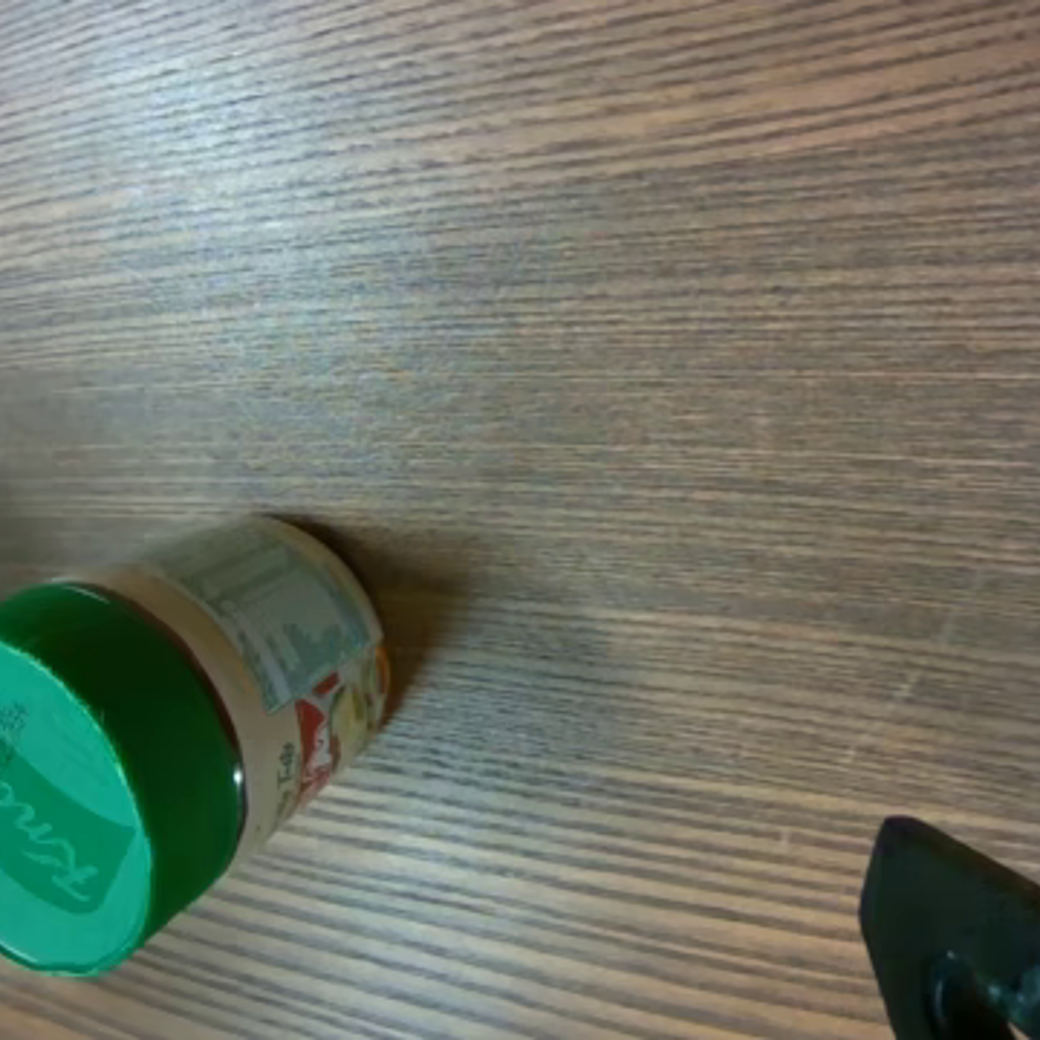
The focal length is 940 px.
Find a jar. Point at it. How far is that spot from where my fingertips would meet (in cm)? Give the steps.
Where the fingertips would meet: at (410, 863), depth ~ 9.5 cm
Jar: at (128, 712), depth ~ 14.7 cm
Ahead = object depth - fingertip depth = 14.7 - 9.5 = 5.2 cm
Right of the fingertips ~ -4.4 cm
Down from the fingertips ~ -0.4 cm
Straight-line distance = sqrt(ahead**2 + right**2 + down**2) = sqrt(5.2**2 + (-4.4)**2 + (-0.4)**2) = 6.8 cm
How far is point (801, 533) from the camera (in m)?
0.17
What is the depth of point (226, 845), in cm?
16.0
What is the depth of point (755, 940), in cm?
19.3
